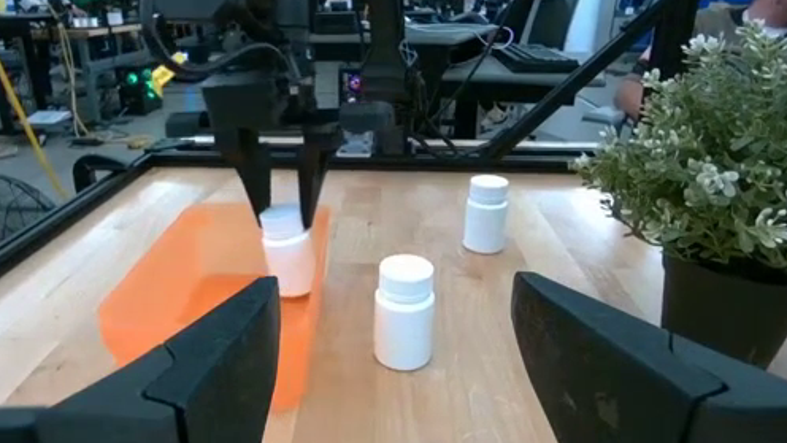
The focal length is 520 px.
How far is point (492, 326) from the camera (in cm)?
39.3
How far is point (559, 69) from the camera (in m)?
1.187
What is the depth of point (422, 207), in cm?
61.3
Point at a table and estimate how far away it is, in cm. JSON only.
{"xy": [532, 338], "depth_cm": 9.7}
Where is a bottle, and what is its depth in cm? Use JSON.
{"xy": [287, 261], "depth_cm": 40.1}
